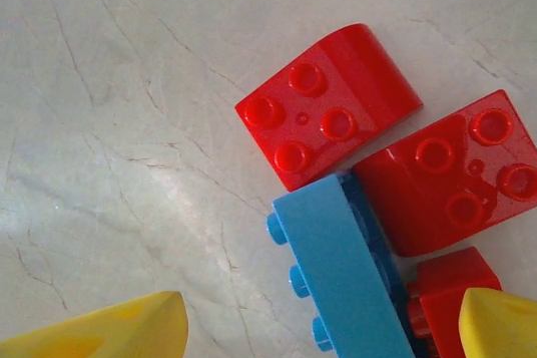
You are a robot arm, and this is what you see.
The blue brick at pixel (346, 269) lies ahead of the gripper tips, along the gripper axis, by 10 millimeters.
